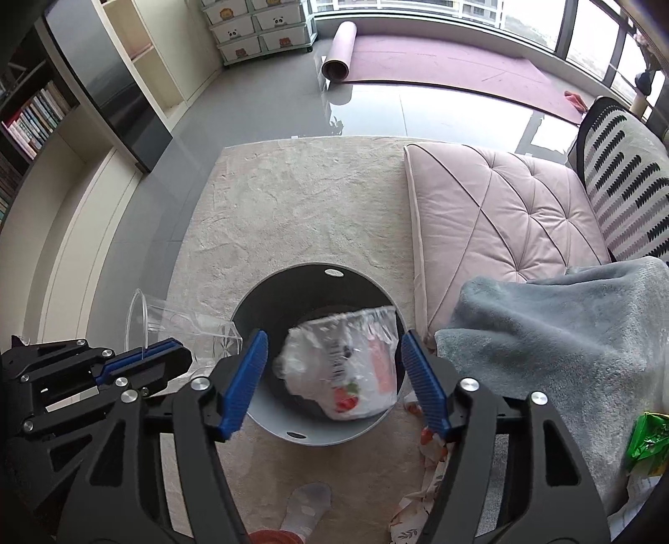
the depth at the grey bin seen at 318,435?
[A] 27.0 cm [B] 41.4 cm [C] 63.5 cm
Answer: [A] 27.0 cm
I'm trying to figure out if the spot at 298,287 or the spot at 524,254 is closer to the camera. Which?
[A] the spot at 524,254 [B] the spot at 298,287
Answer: [B] the spot at 298,287
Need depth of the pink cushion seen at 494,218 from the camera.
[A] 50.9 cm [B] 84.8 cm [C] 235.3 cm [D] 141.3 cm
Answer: [A] 50.9 cm
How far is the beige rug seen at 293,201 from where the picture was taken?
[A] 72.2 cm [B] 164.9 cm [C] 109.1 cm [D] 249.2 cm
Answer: [A] 72.2 cm
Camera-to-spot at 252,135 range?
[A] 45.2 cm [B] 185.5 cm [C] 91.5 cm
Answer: [C] 91.5 cm
